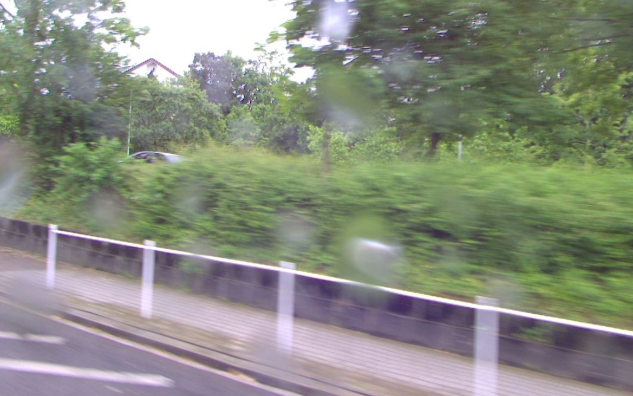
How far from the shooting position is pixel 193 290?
857 cm

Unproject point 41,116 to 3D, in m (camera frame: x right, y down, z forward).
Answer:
(-6.35, -1.81, 12.46)

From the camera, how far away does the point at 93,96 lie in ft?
43.8

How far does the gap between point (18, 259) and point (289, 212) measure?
5592 mm

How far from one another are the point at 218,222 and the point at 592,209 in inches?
232

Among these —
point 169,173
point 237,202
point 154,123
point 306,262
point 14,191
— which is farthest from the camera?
point 154,123

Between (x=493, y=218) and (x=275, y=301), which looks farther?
(x=275, y=301)

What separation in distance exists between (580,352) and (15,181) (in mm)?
12085

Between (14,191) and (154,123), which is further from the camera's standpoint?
(154,123)

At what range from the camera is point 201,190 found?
9714mm

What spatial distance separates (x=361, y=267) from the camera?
7.56 m

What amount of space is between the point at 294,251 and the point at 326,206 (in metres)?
0.83

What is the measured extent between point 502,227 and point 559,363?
1.75 meters

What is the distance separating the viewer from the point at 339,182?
8172 mm

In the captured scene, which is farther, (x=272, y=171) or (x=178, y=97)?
(x=178, y=97)

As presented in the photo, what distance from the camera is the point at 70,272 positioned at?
9.34m

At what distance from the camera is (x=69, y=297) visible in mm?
7284

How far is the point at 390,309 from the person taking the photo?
701cm

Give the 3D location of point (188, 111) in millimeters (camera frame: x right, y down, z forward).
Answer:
(-11742, -7534, 49482)

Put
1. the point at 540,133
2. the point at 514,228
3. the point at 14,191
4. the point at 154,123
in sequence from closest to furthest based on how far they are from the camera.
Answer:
the point at 514,228 → the point at 540,133 → the point at 14,191 → the point at 154,123

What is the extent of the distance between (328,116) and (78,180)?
537 centimetres

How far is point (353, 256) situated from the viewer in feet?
25.5

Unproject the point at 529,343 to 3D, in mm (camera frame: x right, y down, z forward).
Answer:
(2511, 1654, 6203)
